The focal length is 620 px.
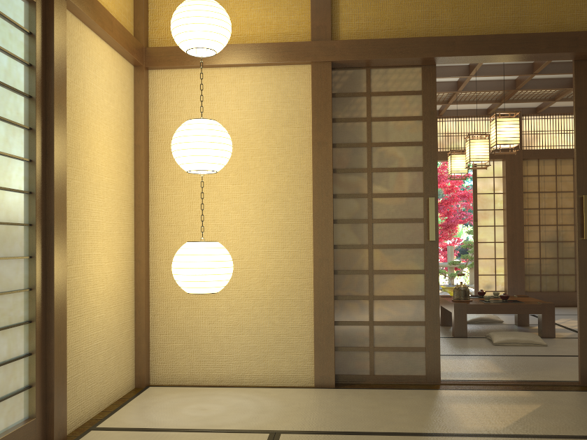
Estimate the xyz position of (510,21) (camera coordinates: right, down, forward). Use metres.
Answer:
(1.47, -1.35, 4.25)

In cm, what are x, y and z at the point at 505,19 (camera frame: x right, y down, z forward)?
(144, -136, 425)

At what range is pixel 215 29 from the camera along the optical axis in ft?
11.7

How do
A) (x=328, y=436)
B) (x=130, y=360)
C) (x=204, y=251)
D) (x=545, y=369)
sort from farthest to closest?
(x=545, y=369) → (x=130, y=360) → (x=204, y=251) → (x=328, y=436)

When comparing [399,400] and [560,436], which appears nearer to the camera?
[560,436]

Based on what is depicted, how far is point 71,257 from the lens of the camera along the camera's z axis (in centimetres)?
327

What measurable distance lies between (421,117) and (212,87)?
58.6 inches

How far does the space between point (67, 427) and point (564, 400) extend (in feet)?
9.50

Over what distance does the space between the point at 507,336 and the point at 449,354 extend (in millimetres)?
829

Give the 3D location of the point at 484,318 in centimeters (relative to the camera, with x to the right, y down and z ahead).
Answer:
(229, 118, 743)

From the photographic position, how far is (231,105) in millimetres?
4371

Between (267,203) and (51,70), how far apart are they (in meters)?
1.76

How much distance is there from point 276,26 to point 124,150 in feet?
4.47

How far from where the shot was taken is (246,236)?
4.33 meters

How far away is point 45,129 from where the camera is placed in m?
2.99

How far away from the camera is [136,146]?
4.31 metres

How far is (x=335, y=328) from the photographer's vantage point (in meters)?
4.38

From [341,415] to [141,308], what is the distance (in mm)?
1604

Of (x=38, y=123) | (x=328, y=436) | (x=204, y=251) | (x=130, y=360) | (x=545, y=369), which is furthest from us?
(x=545, y=369)

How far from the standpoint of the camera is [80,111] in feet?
11.2

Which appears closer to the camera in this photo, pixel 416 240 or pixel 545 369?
pixel 416 240

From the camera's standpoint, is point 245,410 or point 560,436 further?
point 245,410

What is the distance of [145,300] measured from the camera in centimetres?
427
